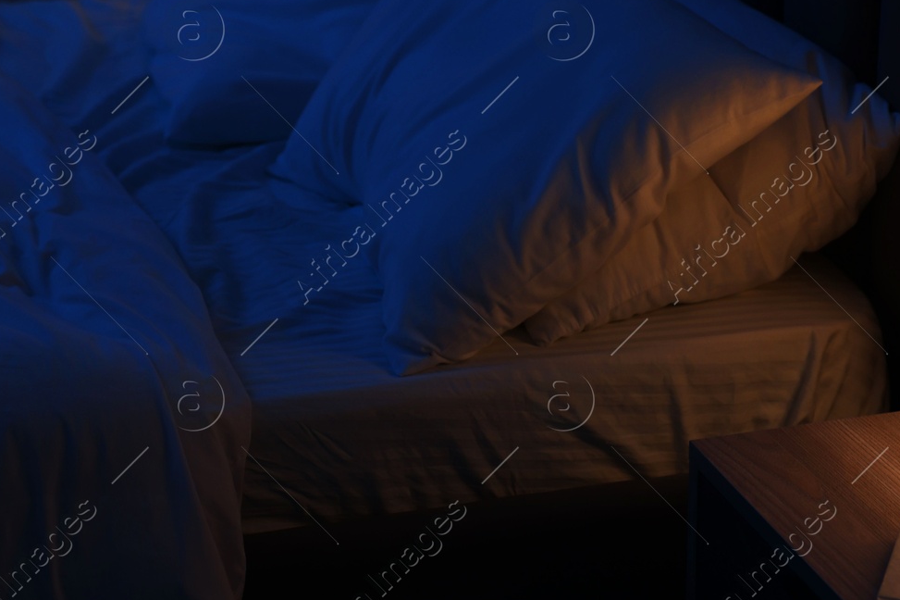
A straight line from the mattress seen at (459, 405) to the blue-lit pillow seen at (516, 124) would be 0.35 m long.
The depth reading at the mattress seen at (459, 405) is 2.40 m.
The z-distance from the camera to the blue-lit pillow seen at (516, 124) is 2.45 m.
